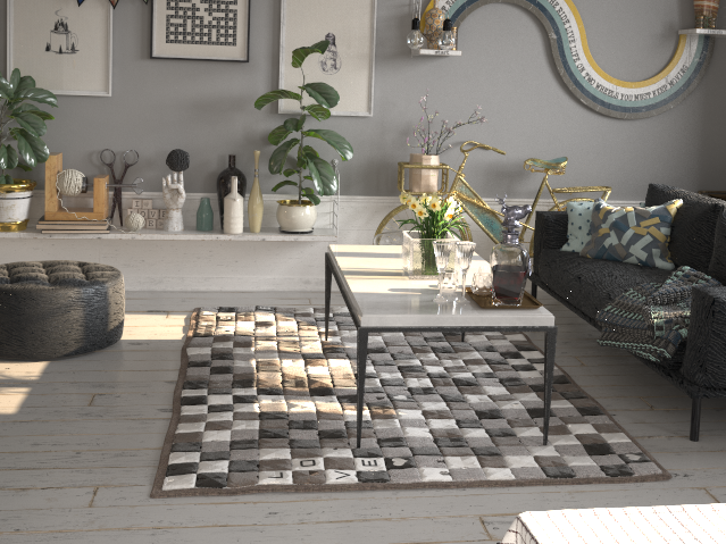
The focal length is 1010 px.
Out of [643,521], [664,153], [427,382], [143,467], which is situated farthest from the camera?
[664,153]

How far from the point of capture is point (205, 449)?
366cm

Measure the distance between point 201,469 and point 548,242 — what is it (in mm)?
2935

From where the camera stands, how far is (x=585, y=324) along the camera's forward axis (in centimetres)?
566

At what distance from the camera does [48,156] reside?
569 centimetres

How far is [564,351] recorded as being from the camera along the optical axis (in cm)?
510

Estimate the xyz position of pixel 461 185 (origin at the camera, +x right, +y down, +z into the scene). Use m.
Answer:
(0.60, -0.53, 6.11)

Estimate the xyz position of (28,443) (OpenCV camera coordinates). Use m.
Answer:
(-1.18, 0.60, 3.73)

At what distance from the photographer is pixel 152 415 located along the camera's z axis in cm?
405

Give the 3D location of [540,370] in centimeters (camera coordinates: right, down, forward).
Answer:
(82, 45, 469)

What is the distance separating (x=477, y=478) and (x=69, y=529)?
4.26 ft

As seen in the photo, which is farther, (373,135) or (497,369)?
(373,135)

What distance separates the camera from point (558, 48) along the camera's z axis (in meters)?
6.17

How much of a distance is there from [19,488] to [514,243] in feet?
6.14

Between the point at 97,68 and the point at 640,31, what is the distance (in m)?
3.37

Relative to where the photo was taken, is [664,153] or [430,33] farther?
[664,153]

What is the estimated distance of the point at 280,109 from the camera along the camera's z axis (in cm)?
605

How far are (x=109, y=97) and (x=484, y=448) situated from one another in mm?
3394

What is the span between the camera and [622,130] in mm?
6362

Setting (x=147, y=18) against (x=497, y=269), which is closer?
(x=497, y=269)

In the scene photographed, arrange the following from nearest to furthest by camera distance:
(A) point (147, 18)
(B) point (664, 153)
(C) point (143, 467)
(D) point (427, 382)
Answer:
1. (C) point (143, 467)
2. (D) point (427, 382)
3. (A) point (147, 18)
4. (B) point (664, 153)

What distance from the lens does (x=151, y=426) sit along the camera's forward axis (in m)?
3.93

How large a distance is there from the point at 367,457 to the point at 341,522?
47 centimetres
